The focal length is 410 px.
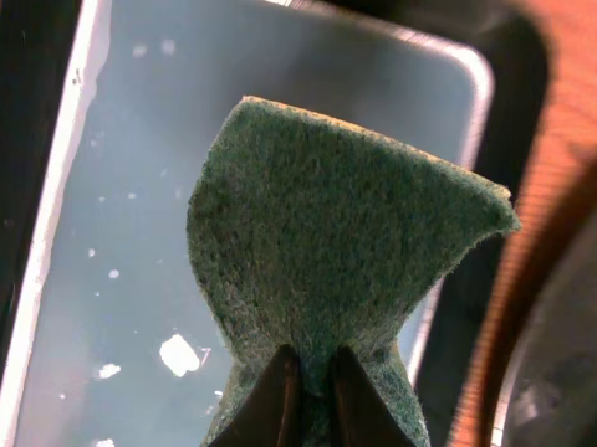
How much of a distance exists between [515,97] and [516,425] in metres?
0.16

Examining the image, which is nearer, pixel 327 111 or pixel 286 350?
pixel 286 350

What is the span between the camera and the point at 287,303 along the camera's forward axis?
0.09m

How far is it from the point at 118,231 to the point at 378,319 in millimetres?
129

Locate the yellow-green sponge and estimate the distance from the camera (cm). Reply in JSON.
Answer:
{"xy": [323, 236], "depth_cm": 8.8}

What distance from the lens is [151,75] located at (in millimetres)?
170

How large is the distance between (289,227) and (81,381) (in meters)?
0.15

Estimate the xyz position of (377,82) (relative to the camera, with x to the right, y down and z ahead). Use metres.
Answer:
(0.035, -0.063, 0.178)

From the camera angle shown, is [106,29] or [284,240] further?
[106,29]

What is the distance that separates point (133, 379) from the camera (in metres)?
0.18

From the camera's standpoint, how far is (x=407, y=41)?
6.98 inches

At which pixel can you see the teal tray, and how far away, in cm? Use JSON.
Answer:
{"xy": [100, 248], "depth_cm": 17.6}

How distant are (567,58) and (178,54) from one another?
181 millimetres

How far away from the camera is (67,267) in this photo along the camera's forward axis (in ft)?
0.57

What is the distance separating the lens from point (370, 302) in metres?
0.09

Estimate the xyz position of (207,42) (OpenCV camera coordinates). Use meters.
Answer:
(-0.038, -0.076, 0.170)

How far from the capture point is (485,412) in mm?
200

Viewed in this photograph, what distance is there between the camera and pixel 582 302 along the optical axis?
0.636 ft
